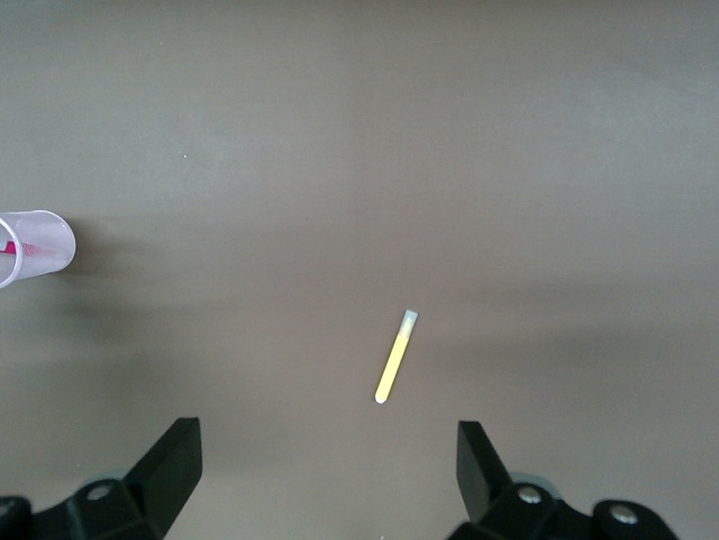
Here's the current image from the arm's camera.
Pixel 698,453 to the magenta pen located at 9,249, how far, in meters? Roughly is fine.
0.93 m

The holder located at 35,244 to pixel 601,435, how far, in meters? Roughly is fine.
0.76 m

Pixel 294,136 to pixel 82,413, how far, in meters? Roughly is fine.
0.49 m

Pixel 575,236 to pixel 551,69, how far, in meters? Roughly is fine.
0.21 m

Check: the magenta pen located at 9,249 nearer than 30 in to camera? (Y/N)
Y

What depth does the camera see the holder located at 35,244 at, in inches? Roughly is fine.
19 in

